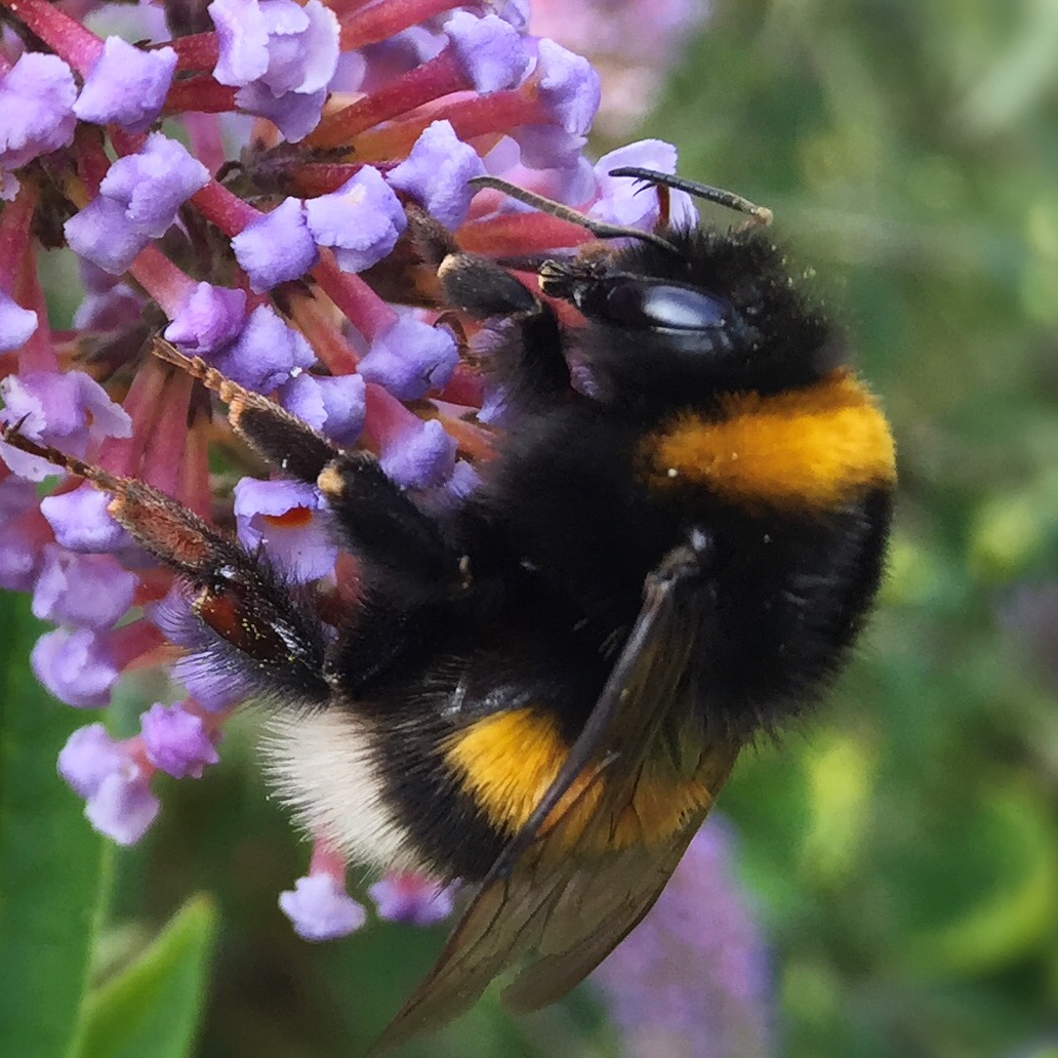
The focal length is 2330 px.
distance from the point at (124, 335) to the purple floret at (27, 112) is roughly 1 centimeter
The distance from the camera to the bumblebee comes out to 6 centimeters.
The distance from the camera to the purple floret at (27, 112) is 5 centimeters.
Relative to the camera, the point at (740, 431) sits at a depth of 6 centimeters.
